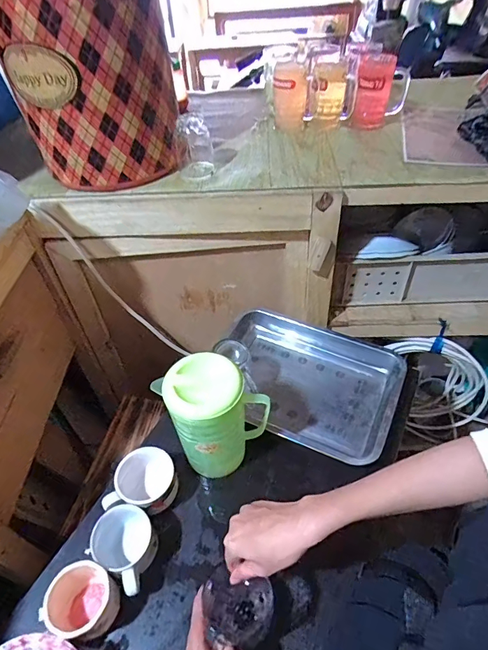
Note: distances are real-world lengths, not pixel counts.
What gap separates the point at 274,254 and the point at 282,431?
0.371 meters

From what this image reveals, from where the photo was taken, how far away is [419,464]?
420 mm

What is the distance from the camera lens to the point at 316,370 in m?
0.811

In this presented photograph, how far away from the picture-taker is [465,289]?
973mm

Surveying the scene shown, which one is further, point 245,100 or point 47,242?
point 245,100

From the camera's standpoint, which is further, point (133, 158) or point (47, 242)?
point (47, 242)

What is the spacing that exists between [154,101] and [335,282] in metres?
0.519

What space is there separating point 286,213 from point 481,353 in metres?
1.081

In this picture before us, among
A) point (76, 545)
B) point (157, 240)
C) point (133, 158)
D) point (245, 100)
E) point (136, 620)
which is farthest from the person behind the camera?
point (245, 100)

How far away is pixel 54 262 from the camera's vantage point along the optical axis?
849 millimetres

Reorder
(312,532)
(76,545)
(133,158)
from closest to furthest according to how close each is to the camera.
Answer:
(312,532)
(76,545)
(133,158)

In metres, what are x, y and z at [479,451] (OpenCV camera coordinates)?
(0.237, 0.127, 0.409)

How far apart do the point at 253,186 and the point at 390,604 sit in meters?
0.641

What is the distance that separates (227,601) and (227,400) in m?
0.244

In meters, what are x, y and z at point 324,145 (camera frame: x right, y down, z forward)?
(0.176, -0.396, 0.896)

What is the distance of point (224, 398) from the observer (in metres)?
0.540

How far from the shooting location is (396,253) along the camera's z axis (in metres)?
0.897

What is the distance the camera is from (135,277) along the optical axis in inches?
34.70

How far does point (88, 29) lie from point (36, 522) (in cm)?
88.3

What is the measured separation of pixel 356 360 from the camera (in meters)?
0.824

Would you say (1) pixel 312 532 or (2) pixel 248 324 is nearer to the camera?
(1) pixel 312 532

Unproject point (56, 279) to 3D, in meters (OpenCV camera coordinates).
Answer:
(-0.398, -0.096, 0.867)

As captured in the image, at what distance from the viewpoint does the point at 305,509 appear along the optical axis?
41.5 cm
